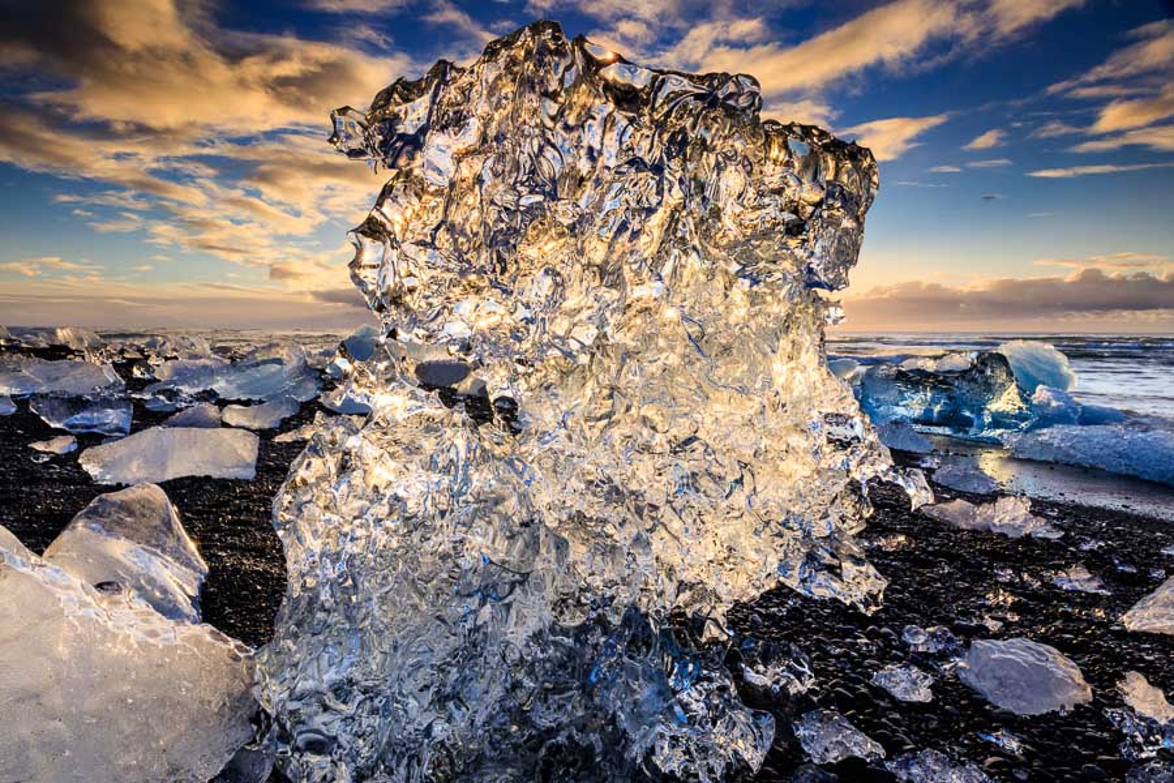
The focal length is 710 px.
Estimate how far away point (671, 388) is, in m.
1.36
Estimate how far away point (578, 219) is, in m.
1.32
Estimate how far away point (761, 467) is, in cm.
141.5
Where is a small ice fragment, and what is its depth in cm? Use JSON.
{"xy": [172, 456], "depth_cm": 218.9}
